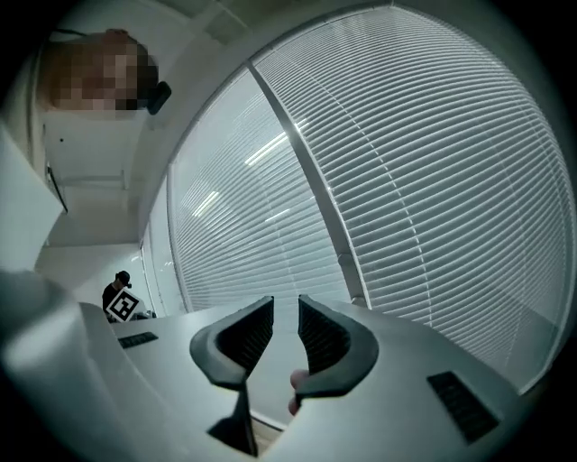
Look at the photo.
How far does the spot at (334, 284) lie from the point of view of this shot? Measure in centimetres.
That's 32.9 cm.

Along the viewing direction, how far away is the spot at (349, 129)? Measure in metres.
0.301 m from the camera.

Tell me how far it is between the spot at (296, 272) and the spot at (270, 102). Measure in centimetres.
About 62.7 cm, straight-line.

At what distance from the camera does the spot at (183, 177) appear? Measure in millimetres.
Close to 826 mm.

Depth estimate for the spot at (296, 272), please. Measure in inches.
Its depth is about 15.2 in.

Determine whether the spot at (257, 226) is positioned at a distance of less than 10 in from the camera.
no

